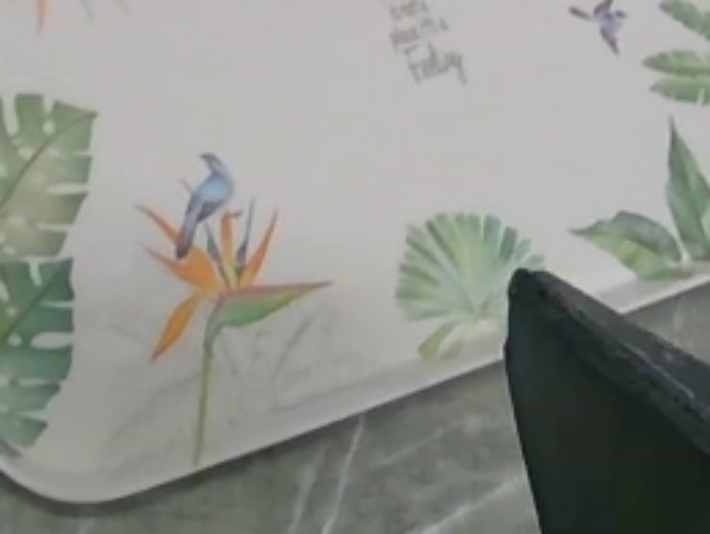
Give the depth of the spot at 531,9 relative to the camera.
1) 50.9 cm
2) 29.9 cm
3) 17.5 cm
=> 1)
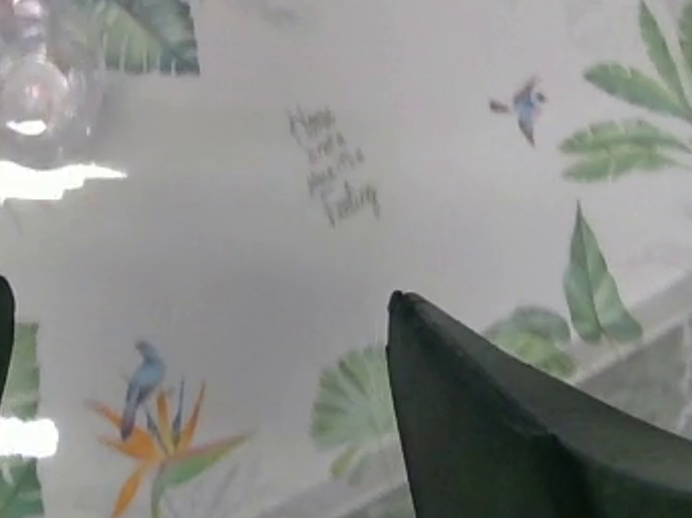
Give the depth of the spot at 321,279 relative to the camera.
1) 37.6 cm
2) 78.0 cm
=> 1)
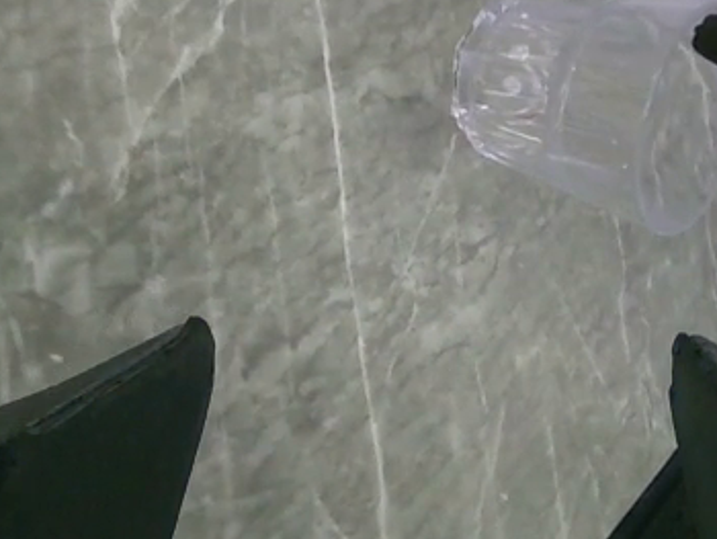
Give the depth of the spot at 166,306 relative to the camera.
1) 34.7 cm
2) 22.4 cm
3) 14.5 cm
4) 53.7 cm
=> 1)
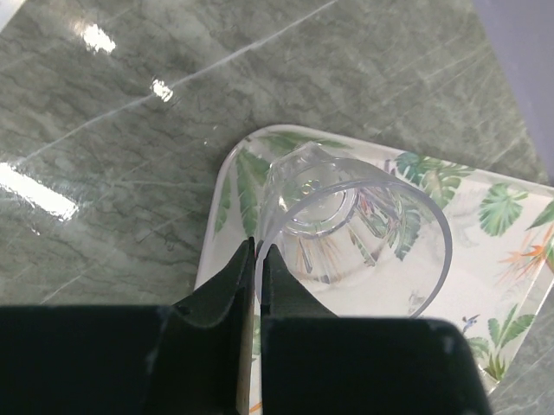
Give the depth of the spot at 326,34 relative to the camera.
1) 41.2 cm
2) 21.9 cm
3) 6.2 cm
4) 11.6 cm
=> 2)
